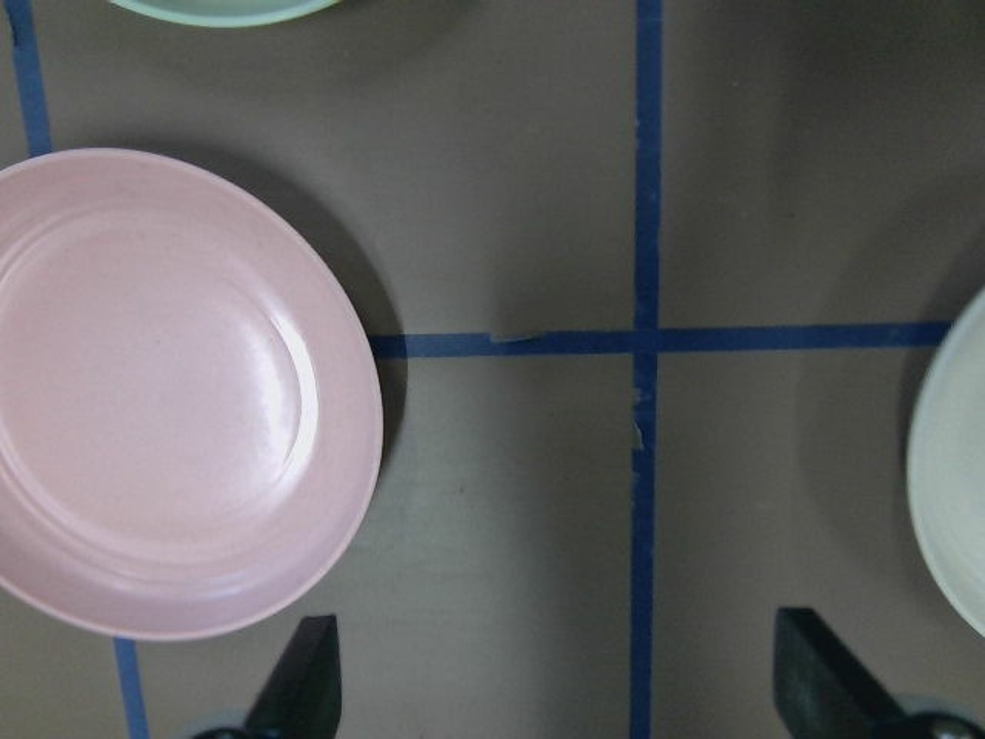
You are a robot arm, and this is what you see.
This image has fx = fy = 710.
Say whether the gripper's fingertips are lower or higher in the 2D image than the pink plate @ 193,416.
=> lower
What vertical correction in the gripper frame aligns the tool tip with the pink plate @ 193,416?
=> 2.3 centimeters up
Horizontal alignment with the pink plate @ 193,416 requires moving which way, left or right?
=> left
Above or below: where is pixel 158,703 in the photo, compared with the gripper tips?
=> below
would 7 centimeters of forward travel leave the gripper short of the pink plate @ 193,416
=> yes
